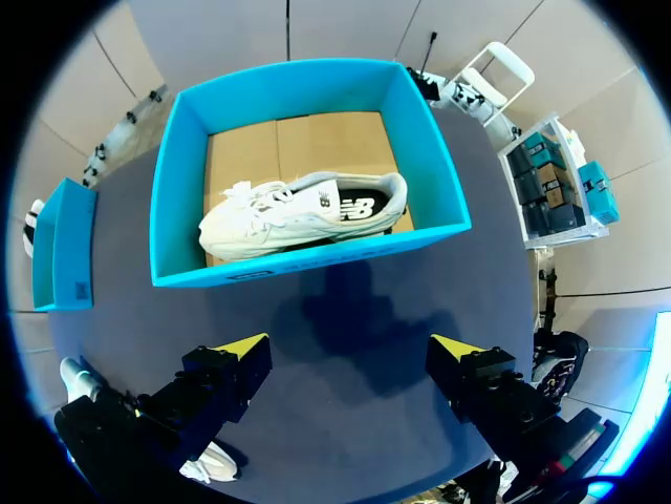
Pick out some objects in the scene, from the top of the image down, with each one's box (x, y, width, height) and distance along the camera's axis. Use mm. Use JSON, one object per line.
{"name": "blue open box", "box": [150, 59, 321, 228], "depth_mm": 285}
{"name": "brown cardboard box", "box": [203, 112, 211, 120], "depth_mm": 346}
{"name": "white sneaker", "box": [199, 172, 208, 88], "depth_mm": 237}

